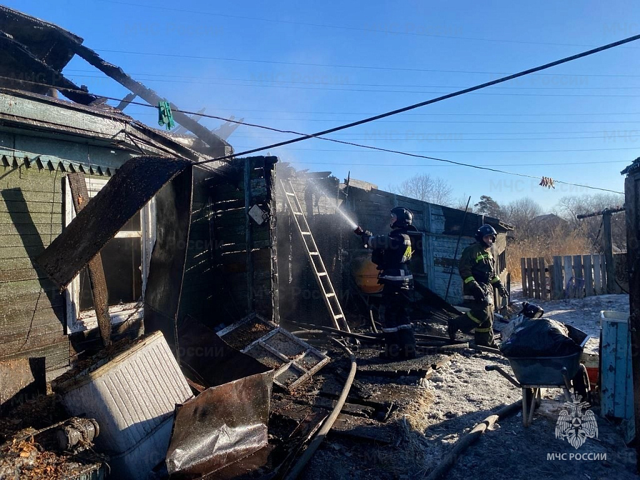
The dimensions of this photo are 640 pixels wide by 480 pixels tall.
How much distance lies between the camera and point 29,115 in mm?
3965

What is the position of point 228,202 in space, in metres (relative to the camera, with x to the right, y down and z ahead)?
(-1.66, -0.67, 7.14)

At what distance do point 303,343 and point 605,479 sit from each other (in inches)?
152

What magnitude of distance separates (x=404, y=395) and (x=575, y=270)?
11313 mm

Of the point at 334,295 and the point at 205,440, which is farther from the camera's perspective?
the point at 334,295

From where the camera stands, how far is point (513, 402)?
4.63 meters

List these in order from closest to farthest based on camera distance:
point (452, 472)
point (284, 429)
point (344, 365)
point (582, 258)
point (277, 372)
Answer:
point (452, 472) < point (284, 429) < point (277, 372) < point (344, 365) < point (582, 258)

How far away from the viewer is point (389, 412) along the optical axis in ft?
14.9

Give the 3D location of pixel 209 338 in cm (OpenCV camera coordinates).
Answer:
(-148, 132, 528)

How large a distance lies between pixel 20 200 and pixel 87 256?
1.37 meters

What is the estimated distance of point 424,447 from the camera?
387 cm

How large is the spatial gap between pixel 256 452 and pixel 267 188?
4.19 meters

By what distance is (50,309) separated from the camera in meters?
4.34

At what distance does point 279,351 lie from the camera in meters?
5.84

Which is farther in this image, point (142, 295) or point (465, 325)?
point (465, 325)

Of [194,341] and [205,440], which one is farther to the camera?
[194,341]

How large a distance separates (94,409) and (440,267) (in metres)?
10.3

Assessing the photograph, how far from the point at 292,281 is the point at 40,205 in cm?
573

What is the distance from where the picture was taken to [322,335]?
7957 mm

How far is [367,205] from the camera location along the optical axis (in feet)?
39.2

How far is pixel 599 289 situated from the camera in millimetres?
13414

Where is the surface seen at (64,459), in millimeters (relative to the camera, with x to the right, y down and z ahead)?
(-1859, 1591, 2863)

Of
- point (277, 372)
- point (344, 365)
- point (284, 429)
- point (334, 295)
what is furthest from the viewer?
point (334, 295)
